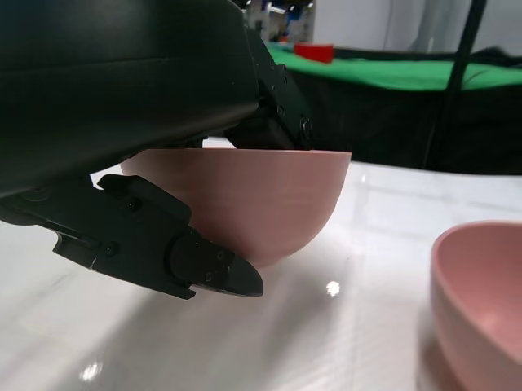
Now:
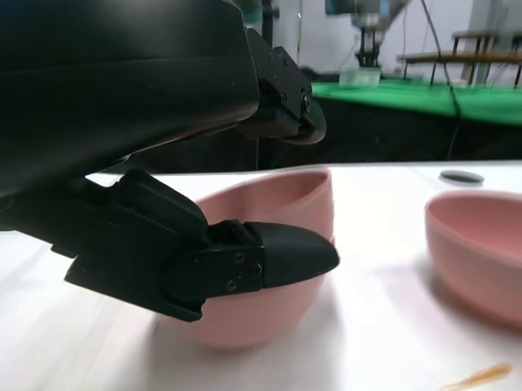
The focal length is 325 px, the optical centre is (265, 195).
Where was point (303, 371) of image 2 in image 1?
out of view
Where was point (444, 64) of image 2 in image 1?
out of view
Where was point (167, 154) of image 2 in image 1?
[325, 135]
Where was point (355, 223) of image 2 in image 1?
out of view
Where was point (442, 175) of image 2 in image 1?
out of view
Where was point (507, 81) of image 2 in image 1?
out of view
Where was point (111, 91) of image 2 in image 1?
on the gripper
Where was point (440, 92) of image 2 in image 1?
out of view
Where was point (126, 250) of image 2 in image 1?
on the gripper
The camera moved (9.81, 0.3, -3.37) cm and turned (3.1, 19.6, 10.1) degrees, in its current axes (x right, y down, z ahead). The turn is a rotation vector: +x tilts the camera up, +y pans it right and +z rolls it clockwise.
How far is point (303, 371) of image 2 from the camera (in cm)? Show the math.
In image 1: out of view, so can't triangulate
Estimated depth ≈ 17.4 cm
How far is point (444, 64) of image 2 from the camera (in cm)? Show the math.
In image 1: out of view, so can't triangulate
Estimated depth ≈ 95.2 cm
